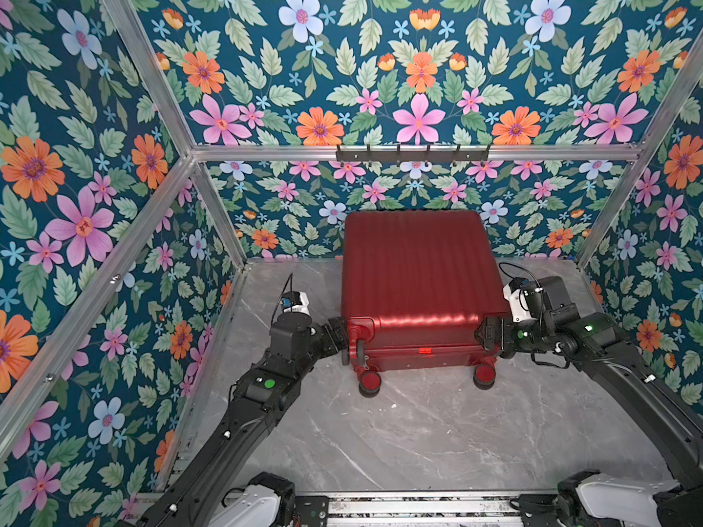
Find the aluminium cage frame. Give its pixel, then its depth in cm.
(631, 151), 92.7 cm
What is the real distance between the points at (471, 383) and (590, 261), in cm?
65.0
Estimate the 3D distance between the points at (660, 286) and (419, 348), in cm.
64.2
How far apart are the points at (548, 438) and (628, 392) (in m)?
0.446
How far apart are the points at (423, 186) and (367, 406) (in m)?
0.636
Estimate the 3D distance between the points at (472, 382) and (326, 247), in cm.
64.9
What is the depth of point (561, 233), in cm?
118.2
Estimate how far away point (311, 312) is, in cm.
108.7
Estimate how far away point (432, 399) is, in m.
0.915
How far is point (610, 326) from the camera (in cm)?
52.6
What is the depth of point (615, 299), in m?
1.094
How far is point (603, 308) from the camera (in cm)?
115.0
